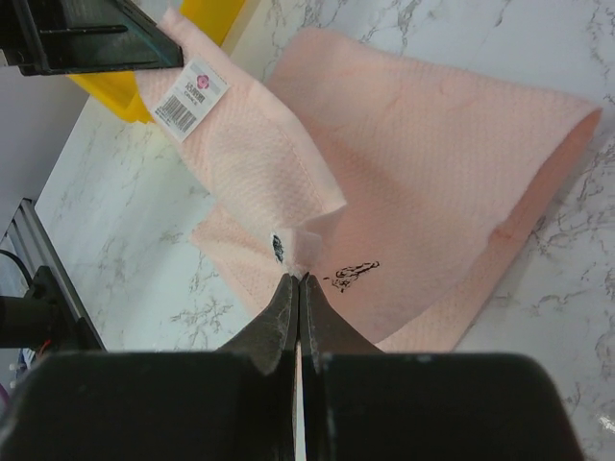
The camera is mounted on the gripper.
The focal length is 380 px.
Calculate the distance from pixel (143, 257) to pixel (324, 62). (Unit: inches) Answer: 11.1 inches
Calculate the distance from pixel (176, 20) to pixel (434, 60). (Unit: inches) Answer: 7.1 inches
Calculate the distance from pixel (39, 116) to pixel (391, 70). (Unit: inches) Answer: 25.3 inches
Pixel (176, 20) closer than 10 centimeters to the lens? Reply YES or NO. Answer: NO
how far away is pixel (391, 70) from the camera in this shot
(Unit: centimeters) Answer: 28.3 centimeters
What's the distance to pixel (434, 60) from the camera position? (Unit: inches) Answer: 10.6 inches
